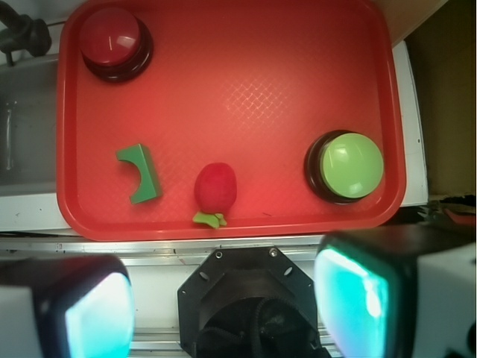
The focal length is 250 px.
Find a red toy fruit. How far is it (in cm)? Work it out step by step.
Pixel: (215, 186)
Endpoints: (214, 227), (216, 163)
Apparent size = sqrt((216 - 214)**2 + (227 - 163)**2) = 64 px
True size ~ 6.6 cm
Distance = focal length * true size / apparent size = 250 * 6.6 / 64 = 25.8 cm
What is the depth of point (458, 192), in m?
0.27
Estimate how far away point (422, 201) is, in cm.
30.2
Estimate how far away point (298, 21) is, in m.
0.30
